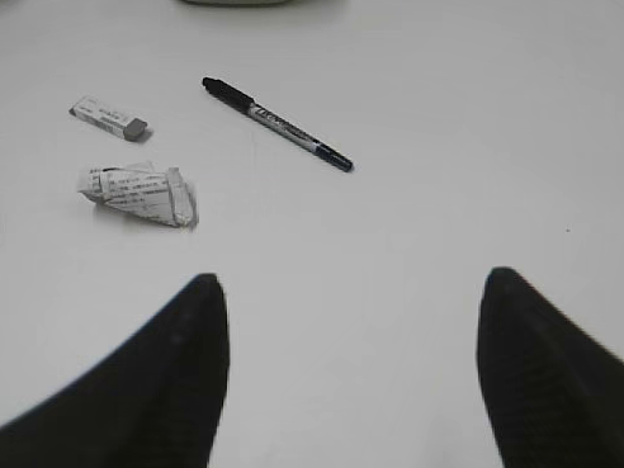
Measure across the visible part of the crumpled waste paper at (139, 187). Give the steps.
Actual span ~ 3.4 cm
Edge pixels: (135, 217), (143, 164)
Span in the image = sqrt((143 - 135)**2 + (217 - 164)**2) = 54 px
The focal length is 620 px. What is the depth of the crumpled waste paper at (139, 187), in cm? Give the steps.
Distance = focal length * actual span / span in the image = 620 * 3.4 / 54 = 39.0 cm
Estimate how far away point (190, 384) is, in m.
0.095
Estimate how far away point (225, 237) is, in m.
0.400
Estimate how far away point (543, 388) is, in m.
0.089
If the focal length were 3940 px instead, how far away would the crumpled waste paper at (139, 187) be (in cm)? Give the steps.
Distance = focal length * actual span / span in the image = 3940 * 3.4 / 54 = 248.1 cm
